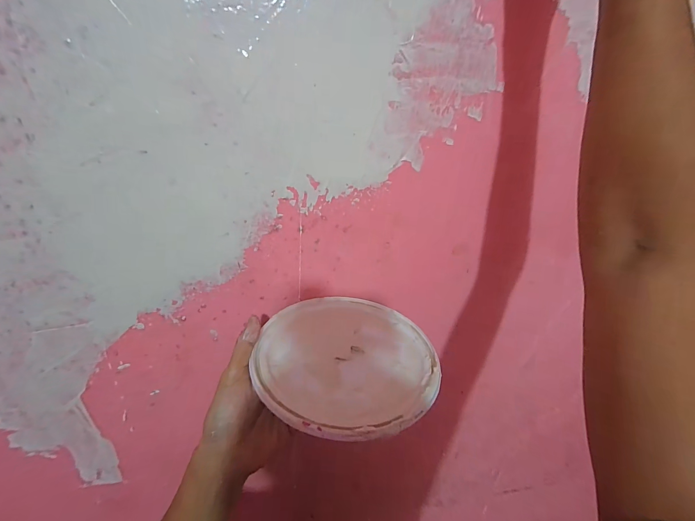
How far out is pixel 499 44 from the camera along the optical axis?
302 millimetres

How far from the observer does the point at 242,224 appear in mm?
320

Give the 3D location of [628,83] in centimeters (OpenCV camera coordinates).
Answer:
(19.3, -12.2, 20.2)

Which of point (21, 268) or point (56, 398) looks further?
point (56, 398)

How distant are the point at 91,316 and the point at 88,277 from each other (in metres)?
0.046

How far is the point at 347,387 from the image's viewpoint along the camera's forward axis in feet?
0.853

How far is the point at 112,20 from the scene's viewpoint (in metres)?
0.234

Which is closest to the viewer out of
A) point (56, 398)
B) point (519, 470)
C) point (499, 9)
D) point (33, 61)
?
point (33, 61)

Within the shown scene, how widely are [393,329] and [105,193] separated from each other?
321 millimetres

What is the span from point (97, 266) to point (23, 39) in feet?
0.643

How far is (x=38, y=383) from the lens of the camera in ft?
1.121

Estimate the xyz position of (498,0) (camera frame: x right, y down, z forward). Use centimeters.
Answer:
(14.7, -25.3, 28.7)

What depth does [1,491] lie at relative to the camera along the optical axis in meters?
0.434

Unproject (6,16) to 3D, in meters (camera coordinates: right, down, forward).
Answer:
(-0.260, -0.186, 0.224)

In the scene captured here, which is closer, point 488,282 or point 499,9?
point 499,9

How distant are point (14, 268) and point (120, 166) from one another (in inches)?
5.98

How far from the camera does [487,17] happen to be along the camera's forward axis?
0.955 feet

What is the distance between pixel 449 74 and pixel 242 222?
26.7 cm

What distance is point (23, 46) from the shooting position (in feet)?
0.761

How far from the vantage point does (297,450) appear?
0.452m

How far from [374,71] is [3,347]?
0.489m

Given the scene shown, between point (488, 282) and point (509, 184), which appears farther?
point (488, 282)

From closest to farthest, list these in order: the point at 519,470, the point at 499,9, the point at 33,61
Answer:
the point at 33,61 < the point at 499,9 < the point at 519,470
